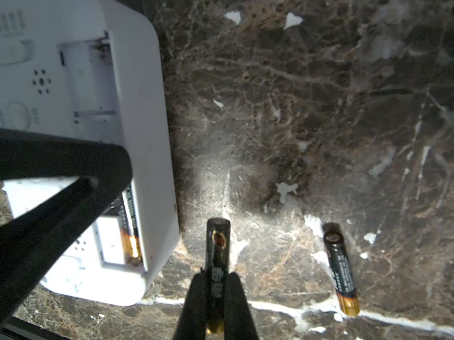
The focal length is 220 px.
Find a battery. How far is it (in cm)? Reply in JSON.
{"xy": [333, 239], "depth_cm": 11.7}
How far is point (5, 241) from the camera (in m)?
0.07
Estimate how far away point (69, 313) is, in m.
0.20
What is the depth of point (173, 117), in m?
0.13
